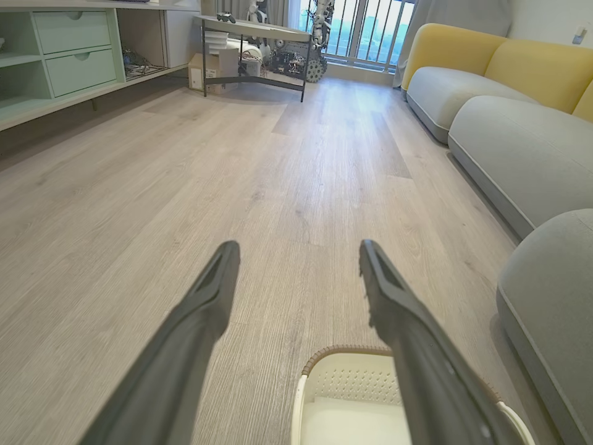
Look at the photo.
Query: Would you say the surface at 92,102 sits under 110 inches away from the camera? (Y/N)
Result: Y
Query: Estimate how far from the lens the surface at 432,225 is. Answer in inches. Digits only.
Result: 42.6
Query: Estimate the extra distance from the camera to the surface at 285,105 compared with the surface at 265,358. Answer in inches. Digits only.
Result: 61.8
